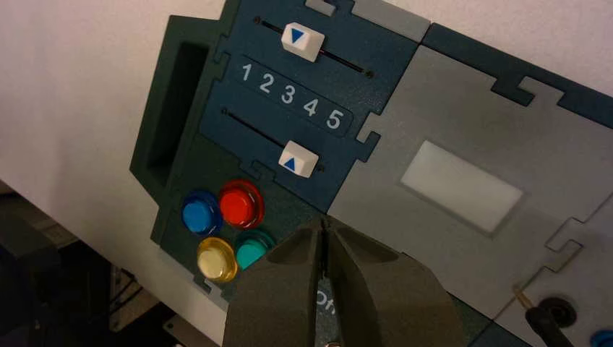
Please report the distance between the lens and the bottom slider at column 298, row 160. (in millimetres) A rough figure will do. around 163 mm
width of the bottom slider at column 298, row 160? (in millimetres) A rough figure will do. around 20 mm
